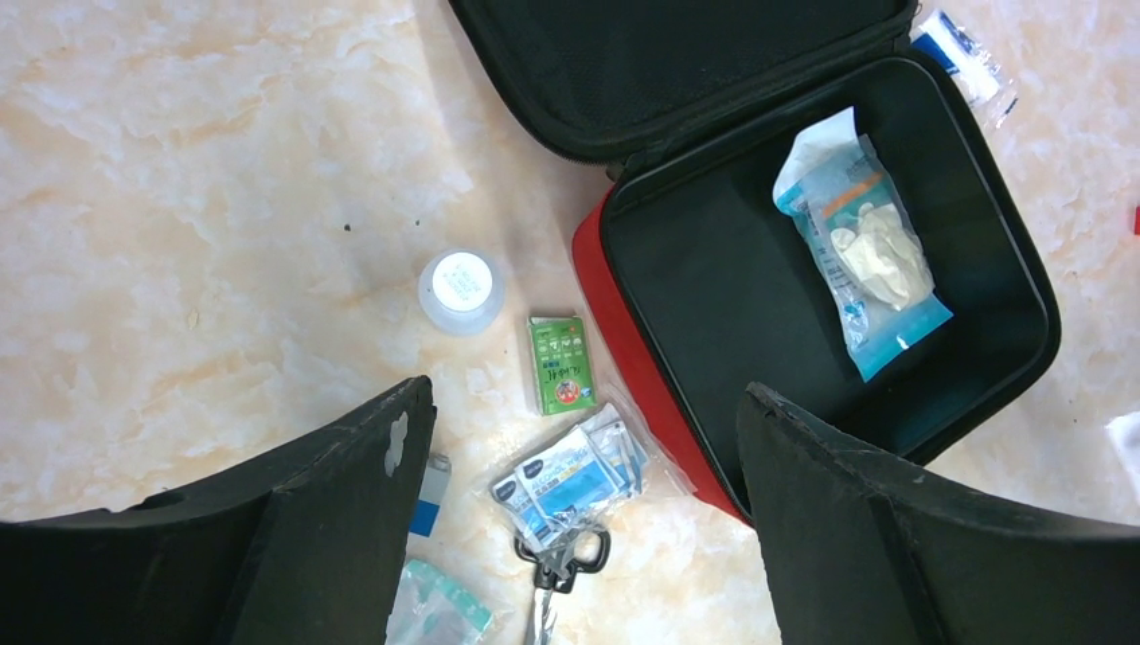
(1) What's the end-to-end length of the small green box? A rough figure will do.
Solution: 59 mm
(2) Please identify which of the small green box and the kit is nearest the camera.
Solution: The kit
(3) Quick check: the small green box wider than 50 mm?
Solution: No
